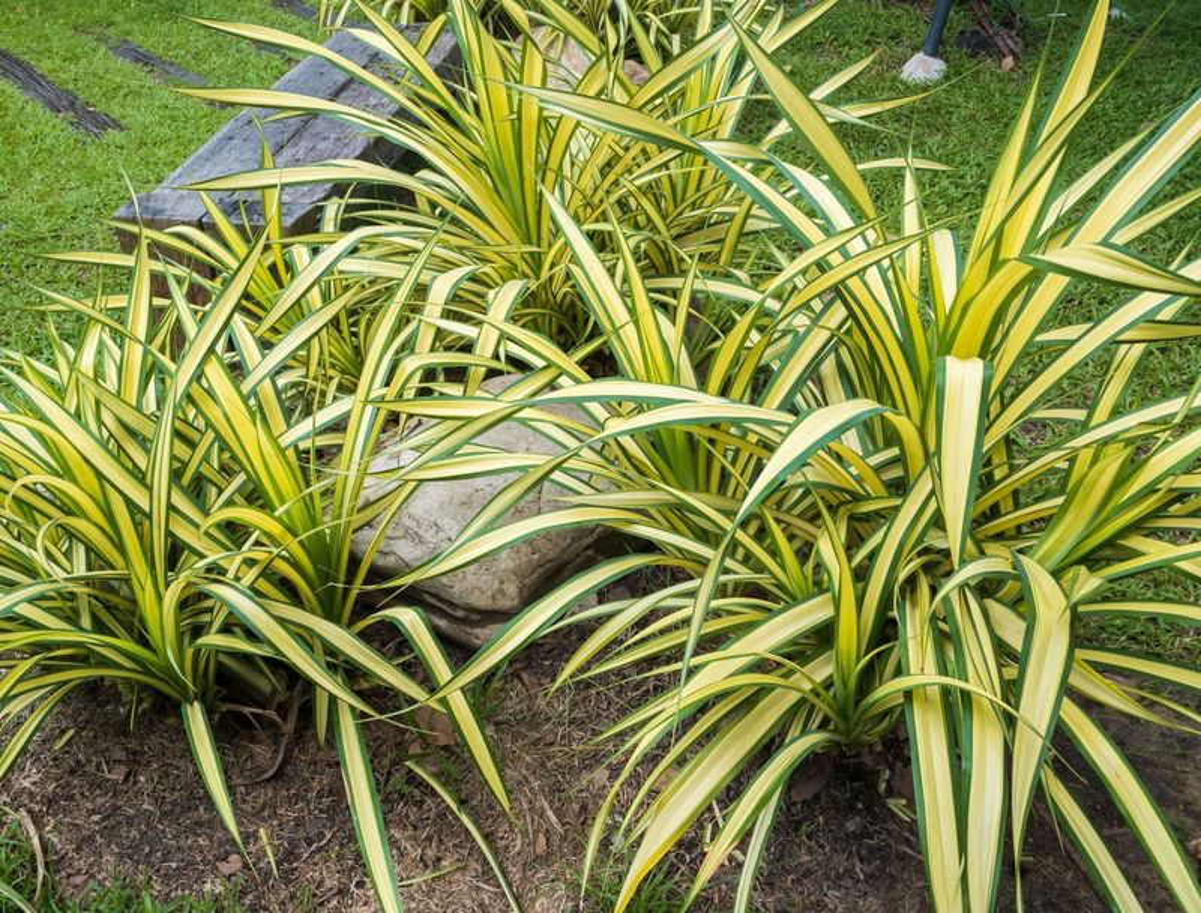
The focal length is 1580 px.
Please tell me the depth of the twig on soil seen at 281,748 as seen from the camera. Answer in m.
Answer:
2.68
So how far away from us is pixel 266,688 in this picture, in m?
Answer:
2.69
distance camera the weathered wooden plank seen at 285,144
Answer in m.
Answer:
3.70
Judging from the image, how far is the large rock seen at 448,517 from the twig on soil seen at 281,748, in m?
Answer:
0.49
